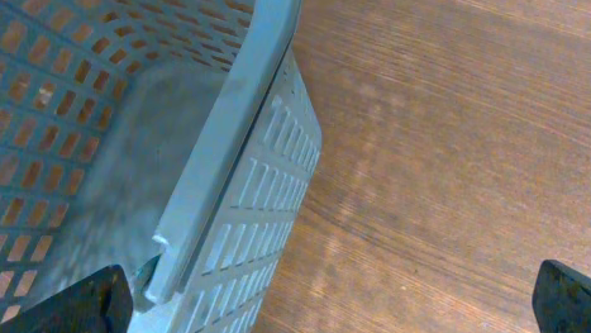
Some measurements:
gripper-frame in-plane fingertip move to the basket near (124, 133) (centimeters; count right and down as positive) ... (-22.8, 11.6)
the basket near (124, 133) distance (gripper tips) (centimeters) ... 41.6
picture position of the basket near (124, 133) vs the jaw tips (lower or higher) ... higher
